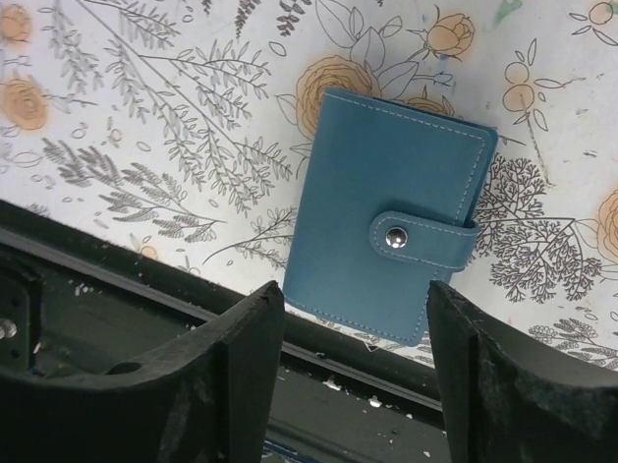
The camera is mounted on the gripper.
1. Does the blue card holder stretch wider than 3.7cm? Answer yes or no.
Yes.
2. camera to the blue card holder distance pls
17.9cm, roughly.
